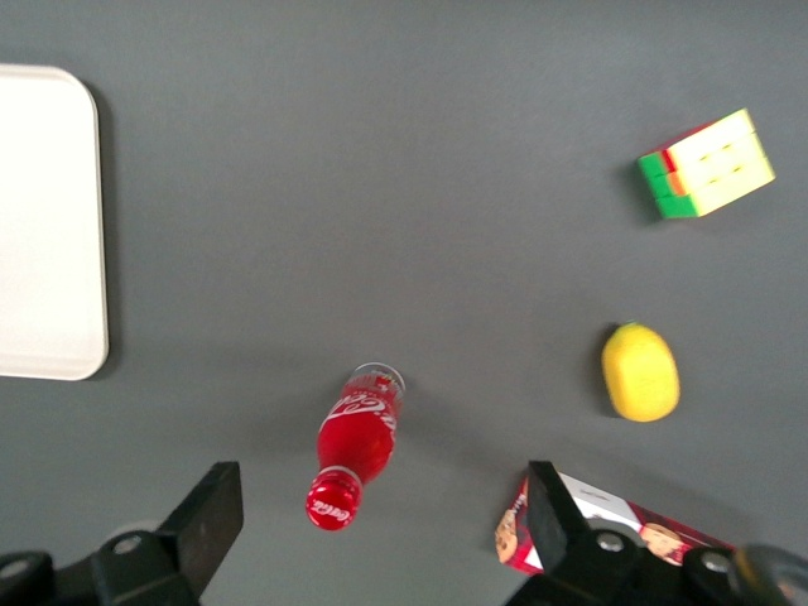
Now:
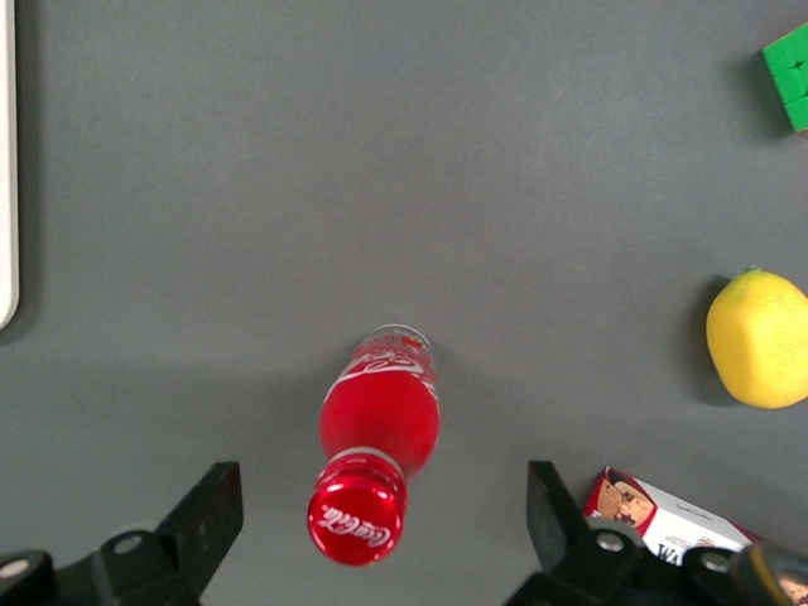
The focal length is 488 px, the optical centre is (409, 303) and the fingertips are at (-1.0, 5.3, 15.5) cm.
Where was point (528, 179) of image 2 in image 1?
[473, 252]
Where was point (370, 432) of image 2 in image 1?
[343, 455]
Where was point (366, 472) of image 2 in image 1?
[338, 481]
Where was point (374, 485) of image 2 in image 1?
[342, 489]
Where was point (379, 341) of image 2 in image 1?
[359, 381]
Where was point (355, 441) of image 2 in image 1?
[335, 461]
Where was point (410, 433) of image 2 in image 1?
[369, 455]
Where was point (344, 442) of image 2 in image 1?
[329, 461]
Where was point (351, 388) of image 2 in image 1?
[334, 425]
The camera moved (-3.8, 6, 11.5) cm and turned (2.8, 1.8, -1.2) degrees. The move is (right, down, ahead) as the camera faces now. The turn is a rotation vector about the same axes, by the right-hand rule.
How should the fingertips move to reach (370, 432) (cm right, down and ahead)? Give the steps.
In image 1: (343, 455)
Lens distortion: small
Corrected for the turn = (343, 455) rotated by (-2.8, -1.8, 1.2) degrees = (323, 481)
Shift in y = 481 - 432 = 49 px
Pixels from centre = 481 - 303 = 178 px
Depth = (focal length * move down - pixels from centre * move ahead) / shift = (488 * 6 - 178 * 11.5) / 49 = (2928 - 2047) / 49 = 881 / 49 = 18.0 cm
Right of the camera = (x - centre x) * depth / focal length = (370 - 409) * 18.0 / 488 = -1.4 cm
Down from the camera = (y - centre y) * depth / focal length = (432 - 303) * 18.0 / 488 = 4.8 cm
Offset = (right, down, depth) - fingertips = (-1.4, 4.8, 18.0) - (-1.0, 5.3, 15.5) = (-0.4, -0.5, 2.5) cm
Between the fingers? no
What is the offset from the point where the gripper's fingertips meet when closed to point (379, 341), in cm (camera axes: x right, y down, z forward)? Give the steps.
In image 1: (359, 381)
Lens distortion: small
Corrected for the turn = (359, 381) rotated by (-2.8, -1.8, 1.2) degrees = (341, 405)
Shift in y = 405 - 341 = 64 px
Pixels from centre = 405 - 303 = 102 px
Depth = (focal length * move down - pixels from centre * move ahead) / shift = (488 * 6 - 102 * 11.5) / 64 = (2928 - 1173) / 64 = 1755 / 64 = 27.4 cm
Right of the camera = (x - centre x) * depth / focal length = (379 - 409) * 27.4 / 488 = -1.7 cm
Down from the camera = (y - centre y) * depth / focal length = (341 - 303) * 27.4 / 488 = 2.1 cm
Offset = (right, down, depth) - fingertips = (-1.7, 2.1, 27.4) - (-1.0, 5.3, 15.5) = (-0.7, -3.2, 11.9) cm
Between the fingers? no
